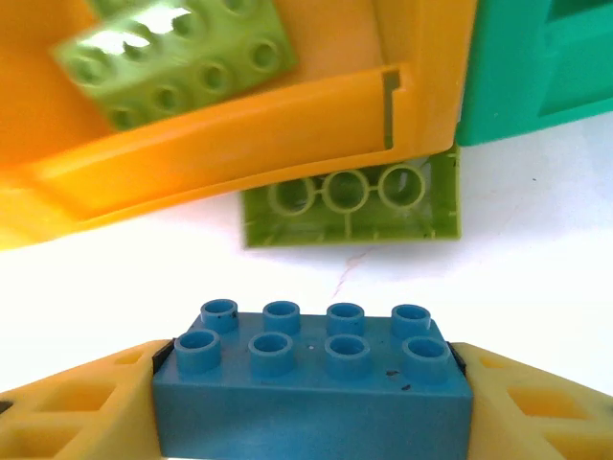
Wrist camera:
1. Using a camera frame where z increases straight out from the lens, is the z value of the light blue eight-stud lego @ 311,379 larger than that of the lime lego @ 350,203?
no
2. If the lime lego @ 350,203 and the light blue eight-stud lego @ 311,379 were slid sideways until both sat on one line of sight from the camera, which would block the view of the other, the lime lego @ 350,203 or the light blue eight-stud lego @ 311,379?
the light blue eight-stud lego
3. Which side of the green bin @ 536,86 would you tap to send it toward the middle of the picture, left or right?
right
